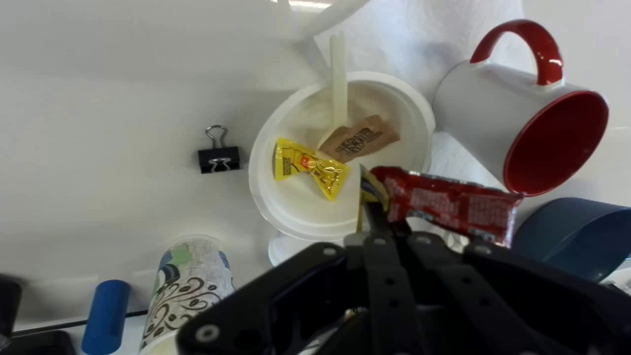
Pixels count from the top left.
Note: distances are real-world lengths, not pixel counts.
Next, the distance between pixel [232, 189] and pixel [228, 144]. ~4.6 cm.
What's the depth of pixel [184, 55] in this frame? ~25.7 cm.
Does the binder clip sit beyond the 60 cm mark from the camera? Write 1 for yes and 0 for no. 0
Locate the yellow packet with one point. [313, 167]
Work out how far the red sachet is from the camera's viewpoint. ~15.2 cm.
